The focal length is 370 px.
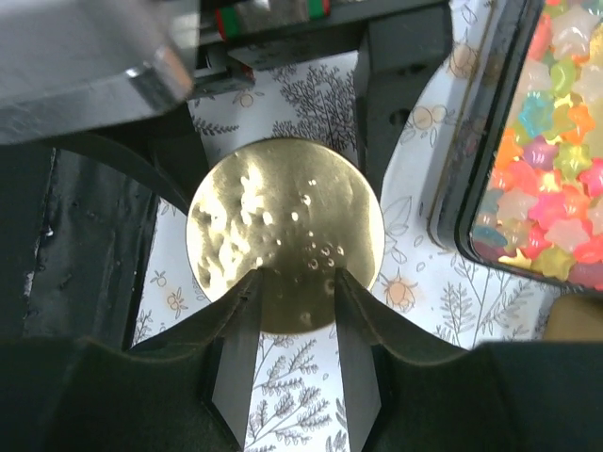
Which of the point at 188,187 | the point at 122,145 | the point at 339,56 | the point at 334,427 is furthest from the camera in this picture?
the point at 334,427

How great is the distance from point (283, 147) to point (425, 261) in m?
0.120

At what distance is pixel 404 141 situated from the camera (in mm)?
215

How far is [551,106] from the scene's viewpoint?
0.647 feet

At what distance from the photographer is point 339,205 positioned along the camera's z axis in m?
0.150

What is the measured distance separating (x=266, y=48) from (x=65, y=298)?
21.0 cm

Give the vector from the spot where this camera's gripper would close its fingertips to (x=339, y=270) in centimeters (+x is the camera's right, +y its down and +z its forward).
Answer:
(1.6, -0.4, -0.8)

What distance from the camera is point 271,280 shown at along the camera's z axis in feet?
0.503

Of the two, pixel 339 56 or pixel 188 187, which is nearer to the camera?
pixel 188 187

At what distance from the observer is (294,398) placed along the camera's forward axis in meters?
0.230

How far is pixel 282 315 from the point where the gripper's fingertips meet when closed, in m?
0.019

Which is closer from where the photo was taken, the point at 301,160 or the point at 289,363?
the point at 301,160

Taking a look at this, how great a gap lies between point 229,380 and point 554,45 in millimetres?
224

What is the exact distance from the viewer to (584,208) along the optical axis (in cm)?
20.5

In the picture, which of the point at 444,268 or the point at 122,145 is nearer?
the point at 122,145

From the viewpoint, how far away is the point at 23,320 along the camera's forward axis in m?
0.231

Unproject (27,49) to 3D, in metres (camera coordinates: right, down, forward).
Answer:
(-0.036, -0.024, 0.048)

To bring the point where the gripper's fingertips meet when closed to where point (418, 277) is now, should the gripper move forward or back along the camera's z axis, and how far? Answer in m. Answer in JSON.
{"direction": "forward", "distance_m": 0.072}

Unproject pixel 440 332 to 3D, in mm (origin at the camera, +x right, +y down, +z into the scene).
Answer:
(84, 62, 224)

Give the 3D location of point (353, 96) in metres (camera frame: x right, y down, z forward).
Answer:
(0.030, -0.077, 0.213)

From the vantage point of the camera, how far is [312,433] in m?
0.232

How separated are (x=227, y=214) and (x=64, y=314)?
0.156 metres

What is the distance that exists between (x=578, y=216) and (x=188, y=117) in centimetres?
21.9

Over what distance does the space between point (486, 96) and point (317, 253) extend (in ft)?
0.381

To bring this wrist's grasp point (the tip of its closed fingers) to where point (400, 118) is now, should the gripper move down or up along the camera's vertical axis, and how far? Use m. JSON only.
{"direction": "up", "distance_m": 0.060}

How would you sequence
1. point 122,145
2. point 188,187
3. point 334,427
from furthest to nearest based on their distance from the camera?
point 334,427 > point 188,187 > point 122,145

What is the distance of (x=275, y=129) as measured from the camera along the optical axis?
0.216m
